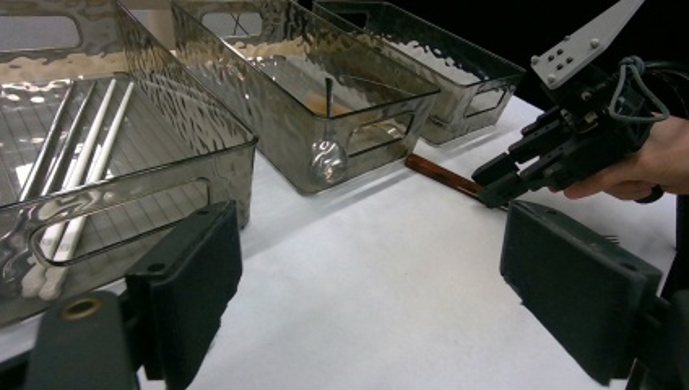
<question>closer one? the spot at pixel <166, 158> / the handle at <439, 173></question>
<answer>The spot at pixel <166, 158></answer>
<question>Which is nearest the camera out of the spot at pixel <644, 229> and the spot at pixel <47, 161>?</question>
<answer>The spot at pixel <47, 161></answer>
<question>Determine whether the spot at pixel <332, 195> is positioned at a distance of less than 20 centimeters from the camera. (yes/no)</question>
<answer>No</answer>
<question>Say whether the spot at pixel <268, 350> is located less than 27 centimeters from the camera that shot this. (yes/no)</question>
<answer>Yes</answer>
<question>which is deeper the spot at pixel <465, 143> or the spot at pixel <111, 39></question>
<answer>The spot at pixel <465, 143></answer>
<question>Taking depth into account, what's the distance between the spot at pixel <47, 161> and the handle at <439, 173>?</question>
<answer>33.0 centimeters</answer>
<question>Measure the straight-line distance from the spot at pixel <166, 158> to the spot at pixel <332, 195>.</question>
<answer>14.2 centimeters</answer>
